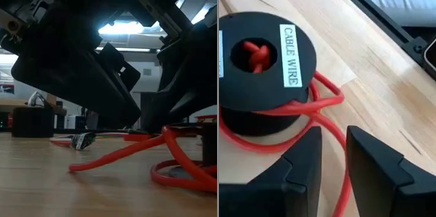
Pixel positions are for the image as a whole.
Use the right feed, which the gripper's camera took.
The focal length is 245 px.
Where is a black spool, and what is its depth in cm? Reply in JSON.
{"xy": [252, 57], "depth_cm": 13.6}
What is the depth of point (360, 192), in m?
0.08
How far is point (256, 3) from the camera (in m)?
0.21
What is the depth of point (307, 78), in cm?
12.8
